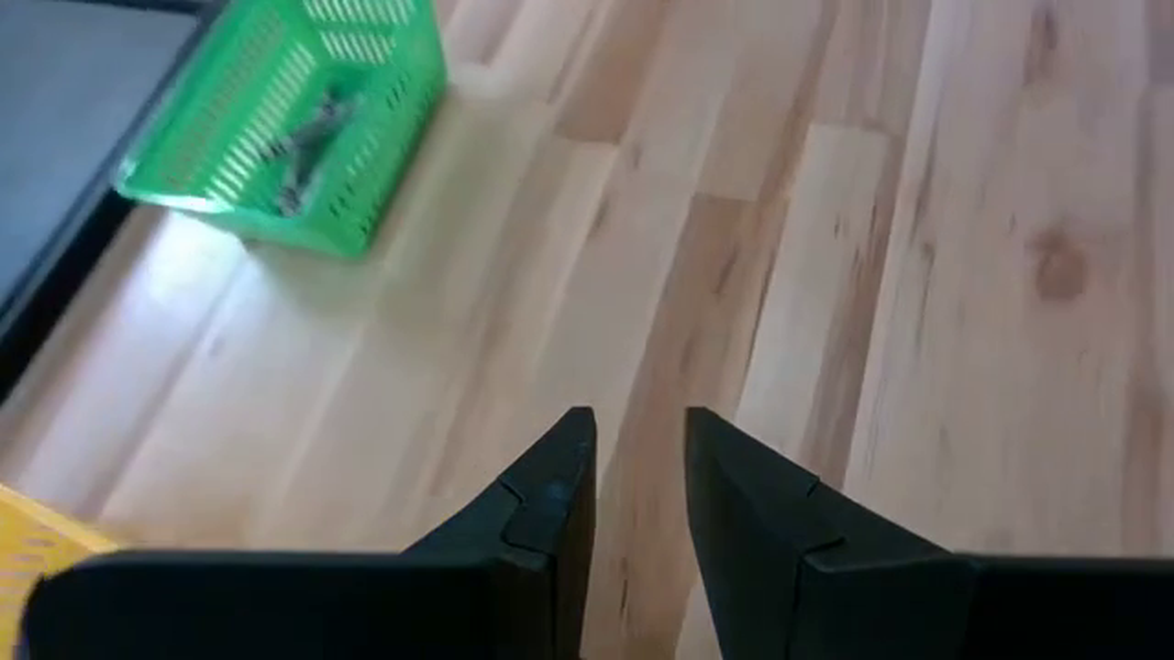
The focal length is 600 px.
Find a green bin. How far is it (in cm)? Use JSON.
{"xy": [287, 48], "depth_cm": 33.9}
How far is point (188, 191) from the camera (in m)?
0.302
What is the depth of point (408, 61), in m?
0.291
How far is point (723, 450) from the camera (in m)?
0.085
